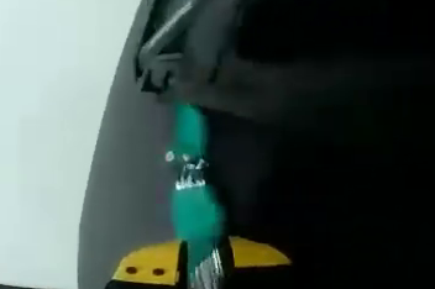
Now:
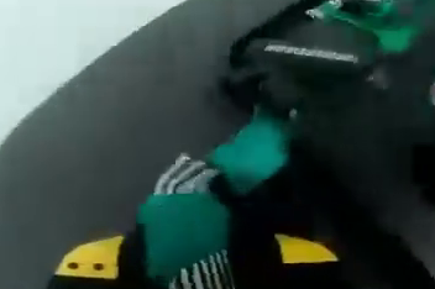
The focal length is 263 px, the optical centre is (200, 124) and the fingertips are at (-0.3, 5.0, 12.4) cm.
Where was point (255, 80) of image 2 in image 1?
[148, 77]
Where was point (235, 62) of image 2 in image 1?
[138, 75]
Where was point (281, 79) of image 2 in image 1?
[157, 63]
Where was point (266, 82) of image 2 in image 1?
[153, 73]
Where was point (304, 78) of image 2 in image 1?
[168, 49]
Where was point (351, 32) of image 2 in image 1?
out of view
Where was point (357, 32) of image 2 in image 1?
out of view
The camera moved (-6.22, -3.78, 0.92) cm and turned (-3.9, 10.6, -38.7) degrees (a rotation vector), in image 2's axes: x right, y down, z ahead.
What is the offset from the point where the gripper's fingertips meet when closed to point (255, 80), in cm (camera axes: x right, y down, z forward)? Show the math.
Same point in image 1: (148, 77)
Lens distortion: small
With the camera's turn undone = (148, 77) rotated by (3.9, -10.6, 38.7) degrees = (148, 17)
Parallax in x = 148 - 255 = -107 px
Pixels from centre = 148 - 200 = -52 px
Depth = (focal length · move right - pixels from centre · move ahead) / parallax = (263 · (-6.22) - (-52) · 0.92) / (-107) = (-1635.86 - (-47.84)) / (-107) = -1588.02 / (-107) = 14.8 cm
Right of the camera = (x - centre x) · depth / focal length = (255 - 200) · 14.8 / 263 = 3.1 cm
Down from the camera = (y - centre y) · depth / focal length = (80 - 124) · 14.8 / 263 = -2.5 cm
From the fingertips = (right, down, depth) - fingertips = (3.1, -2.5, 14.8) - (-0.3, 5.0, 12.4) = (3.4, -7.5, 2.4) cm
If I closed now, would that point be between the fingertips? no
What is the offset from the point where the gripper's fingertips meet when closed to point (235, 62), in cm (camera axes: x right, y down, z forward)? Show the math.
Same point in image 1: (138, 75)
Lens distortion: small
With the camera's turn undone = (138, 75) rotated by (3.9, -10.6, 38.7) degrees = (141, 8)
Parallax in x = 141 - 235 = -94 px
Pixels from centre = 141 - 200 = -59 px
Depth = (focal length · move right - pixels from centre · move ahead) / parallax = (263 · (-6.22) - (-59) · 0.92) / (-94) = (-1635.86 - (-54.28)) / (-94) = -1581.58 / (-94) = 16.8 cm
Right of the camera = (x - centre x) · depth / focal length = (235 - 200) · 16.8 / 263 = 2.2 cm
Down from the camera = (y - centre y) · depth / focal length = (62 - 124) · 16.8 / 263 = -4.0 cm
From the fingertips = (right, down, depth) - fingertips = (2.2, -4.0, 16.8) - (-0.3, 5.0, 12.4) = (2.5, -9.0, 4.4) cm
If I closed now, would that point be between the fingertips? no
